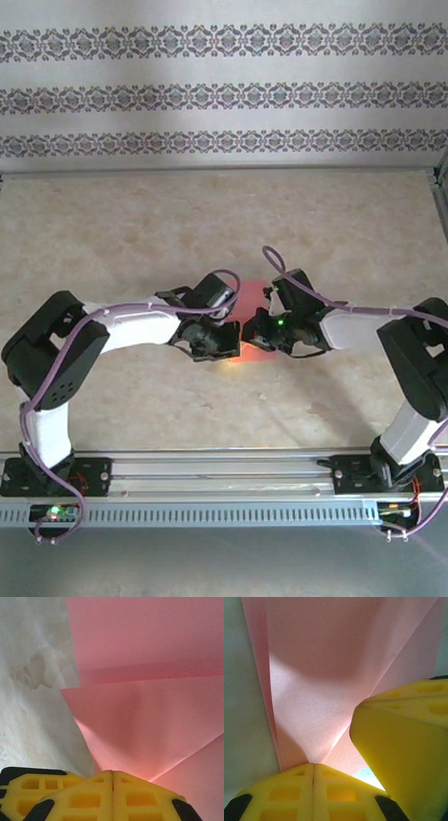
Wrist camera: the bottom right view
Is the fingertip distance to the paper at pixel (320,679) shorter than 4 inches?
yes

